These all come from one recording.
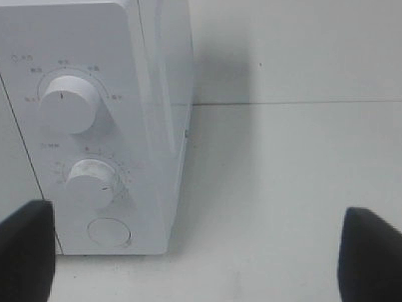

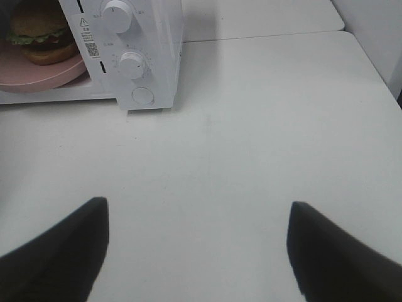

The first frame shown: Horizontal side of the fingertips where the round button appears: left
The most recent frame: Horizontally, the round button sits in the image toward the left.
